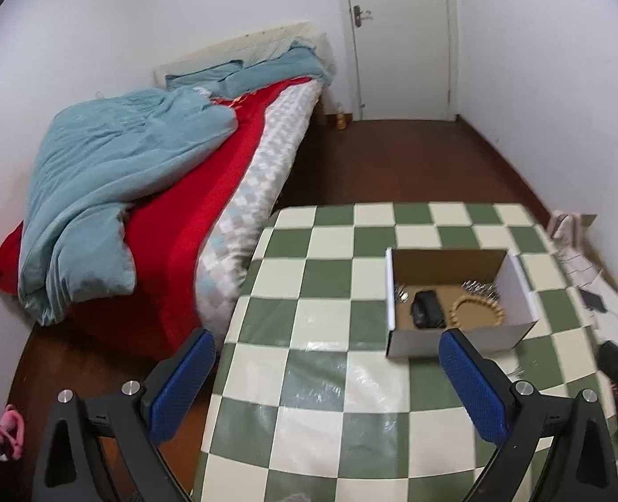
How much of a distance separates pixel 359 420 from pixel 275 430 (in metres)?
0.097

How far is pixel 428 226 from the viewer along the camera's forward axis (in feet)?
1.524

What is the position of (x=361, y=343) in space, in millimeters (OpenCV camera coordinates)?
(66, 119, 332)

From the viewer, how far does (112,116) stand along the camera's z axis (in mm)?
763

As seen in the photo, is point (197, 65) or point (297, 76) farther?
point (197, 65)

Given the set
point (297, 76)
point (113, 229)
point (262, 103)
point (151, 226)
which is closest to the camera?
point (113, 229)

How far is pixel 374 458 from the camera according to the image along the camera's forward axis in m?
0.224

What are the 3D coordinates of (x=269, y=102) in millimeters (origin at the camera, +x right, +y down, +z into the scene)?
(-205, -725, 1186)

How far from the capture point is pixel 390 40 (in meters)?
1.625

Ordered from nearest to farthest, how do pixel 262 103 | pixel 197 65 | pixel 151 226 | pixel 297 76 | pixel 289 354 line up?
pixel 289 354 < pixel 151 226 < pixel 262 103 < pixel 297 76 < pixel 197 65

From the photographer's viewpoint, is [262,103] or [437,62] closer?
[262,103]

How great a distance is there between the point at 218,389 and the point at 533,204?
156.2cm

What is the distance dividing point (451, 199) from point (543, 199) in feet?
1.718

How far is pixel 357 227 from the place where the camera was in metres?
0.492

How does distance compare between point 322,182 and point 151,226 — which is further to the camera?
point 322,182

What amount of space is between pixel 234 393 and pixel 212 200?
402 mm

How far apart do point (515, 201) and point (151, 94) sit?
2.010 metres

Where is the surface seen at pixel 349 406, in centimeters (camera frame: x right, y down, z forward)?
(4.4, 17.9, 27.5)

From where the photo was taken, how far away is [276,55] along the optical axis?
68.75 inches

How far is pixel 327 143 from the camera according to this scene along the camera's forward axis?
75.08 inches

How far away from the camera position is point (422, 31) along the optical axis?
1511mm

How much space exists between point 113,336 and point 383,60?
2434 mm

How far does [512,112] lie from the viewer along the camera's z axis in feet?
3.665
